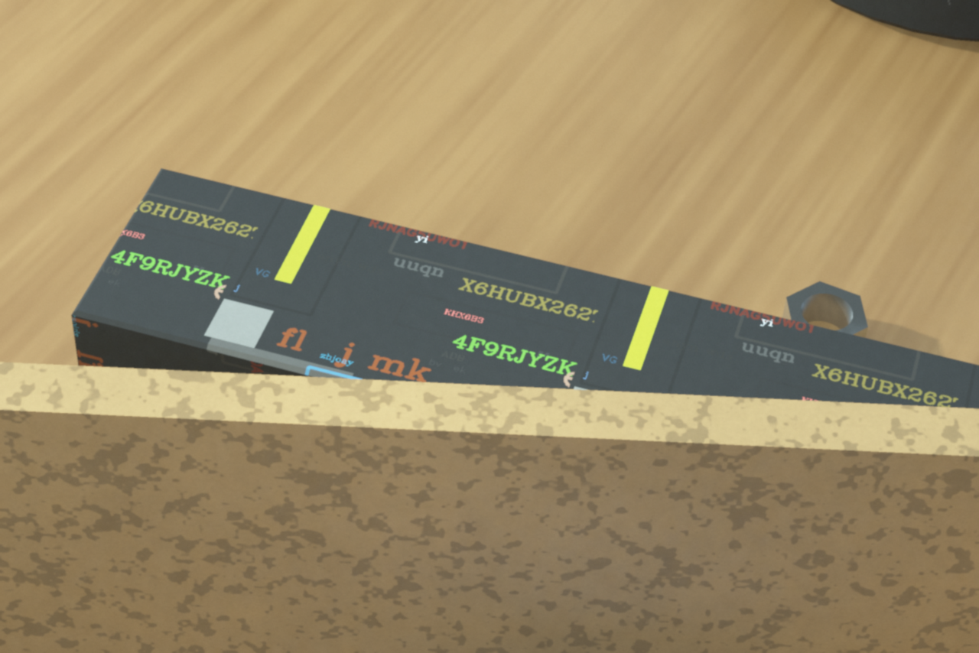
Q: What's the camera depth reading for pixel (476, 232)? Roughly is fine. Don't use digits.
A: four hundred ninety-six millimetres
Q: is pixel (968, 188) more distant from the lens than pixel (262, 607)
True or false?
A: true
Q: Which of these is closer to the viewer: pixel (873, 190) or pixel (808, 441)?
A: pixel (808, 441)
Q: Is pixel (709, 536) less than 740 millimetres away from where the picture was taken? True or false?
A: true
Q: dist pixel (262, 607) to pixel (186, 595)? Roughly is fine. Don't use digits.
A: fourteen millimetres
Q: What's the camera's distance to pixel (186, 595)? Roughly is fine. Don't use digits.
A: three hundred eighty-nine millimetres
